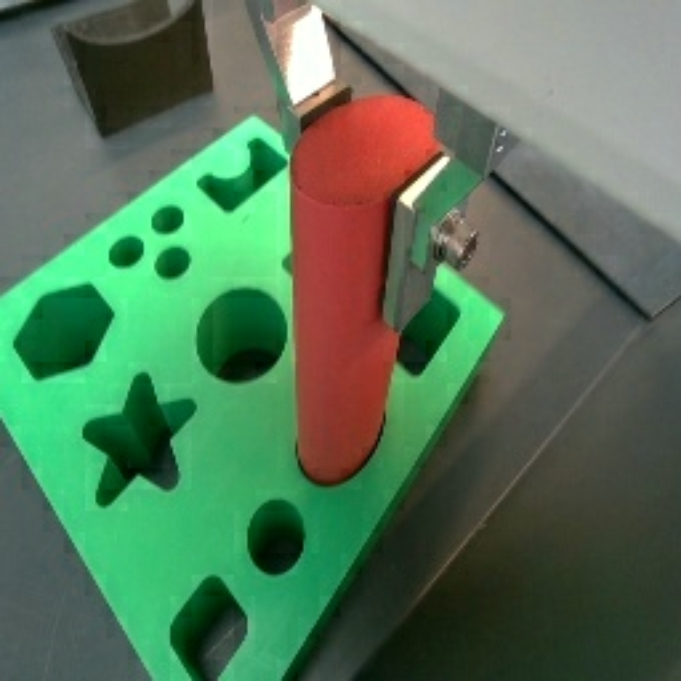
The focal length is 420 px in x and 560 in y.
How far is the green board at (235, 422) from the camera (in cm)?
22.9
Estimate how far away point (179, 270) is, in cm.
27.9
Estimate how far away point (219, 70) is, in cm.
45.8
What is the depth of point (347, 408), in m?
0.166
